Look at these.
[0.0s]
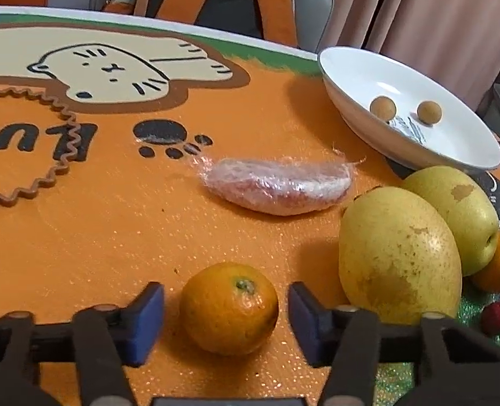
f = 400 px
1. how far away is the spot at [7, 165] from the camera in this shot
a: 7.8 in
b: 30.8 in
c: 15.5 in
a
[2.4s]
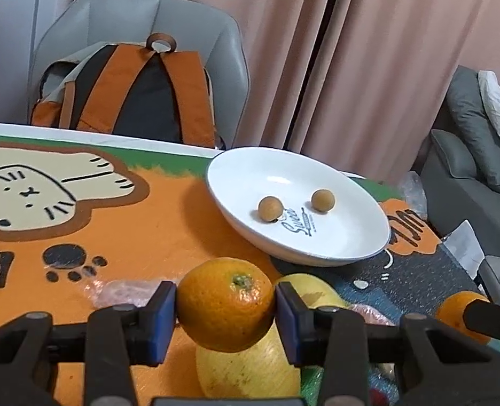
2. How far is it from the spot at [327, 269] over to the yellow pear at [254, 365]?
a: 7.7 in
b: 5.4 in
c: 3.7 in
a
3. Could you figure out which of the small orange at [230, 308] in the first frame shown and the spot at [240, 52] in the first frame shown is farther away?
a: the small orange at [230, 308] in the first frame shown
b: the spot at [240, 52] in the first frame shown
b
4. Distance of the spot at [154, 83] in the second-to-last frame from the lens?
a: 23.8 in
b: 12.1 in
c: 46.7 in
b
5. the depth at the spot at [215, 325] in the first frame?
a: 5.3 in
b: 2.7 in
a
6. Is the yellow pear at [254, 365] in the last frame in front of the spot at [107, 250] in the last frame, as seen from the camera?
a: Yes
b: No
a
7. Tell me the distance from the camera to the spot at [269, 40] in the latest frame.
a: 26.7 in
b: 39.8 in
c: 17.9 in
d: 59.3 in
d
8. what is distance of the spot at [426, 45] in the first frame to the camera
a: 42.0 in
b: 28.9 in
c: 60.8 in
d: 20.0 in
c
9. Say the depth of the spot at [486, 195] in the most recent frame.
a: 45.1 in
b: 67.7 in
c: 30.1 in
b
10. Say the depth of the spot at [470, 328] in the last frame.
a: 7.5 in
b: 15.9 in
a
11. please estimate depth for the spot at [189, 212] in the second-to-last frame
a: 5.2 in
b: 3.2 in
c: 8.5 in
c
